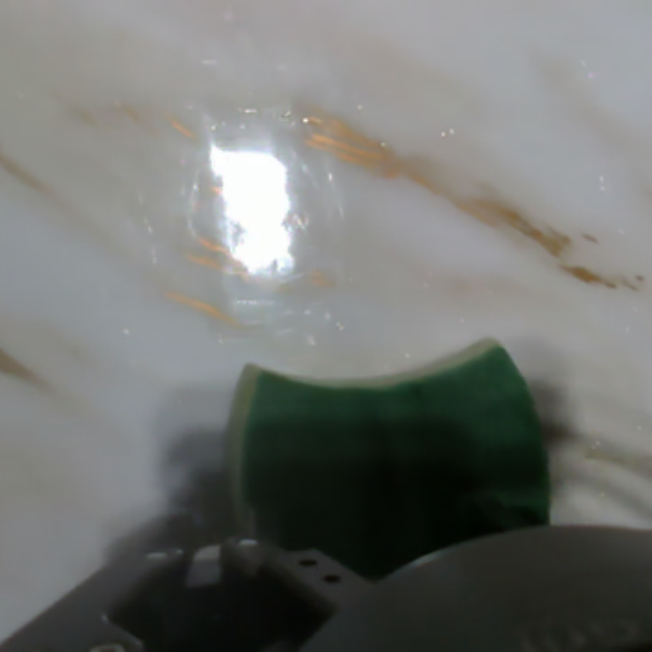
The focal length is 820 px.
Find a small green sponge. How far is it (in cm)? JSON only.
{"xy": [390, 468], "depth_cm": 26.8}
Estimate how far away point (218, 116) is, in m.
0.29
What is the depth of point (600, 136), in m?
0.29
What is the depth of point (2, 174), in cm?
28.5
